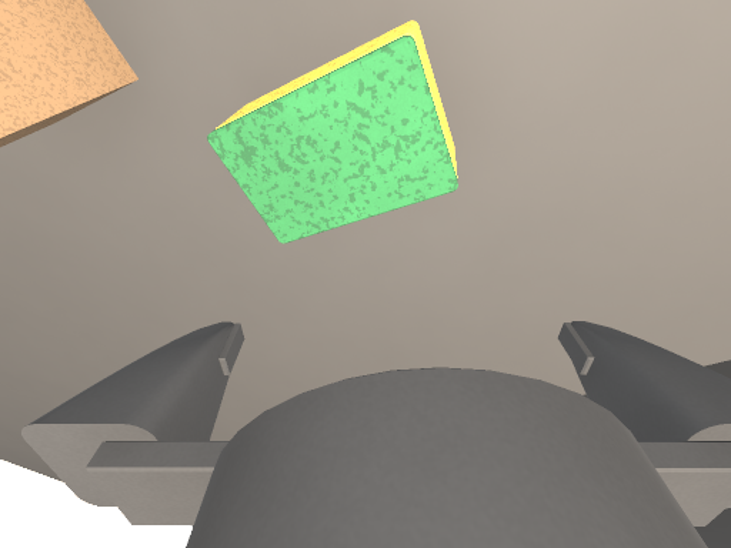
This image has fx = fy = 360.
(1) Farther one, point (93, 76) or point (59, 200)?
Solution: Point (59, 200) is the farther one.
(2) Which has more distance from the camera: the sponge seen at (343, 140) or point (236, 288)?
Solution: That would be point (236, 288).
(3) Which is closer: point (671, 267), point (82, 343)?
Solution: Point (671, 267) is closer.
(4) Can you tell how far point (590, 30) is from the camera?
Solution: Depth: 0.136 m.
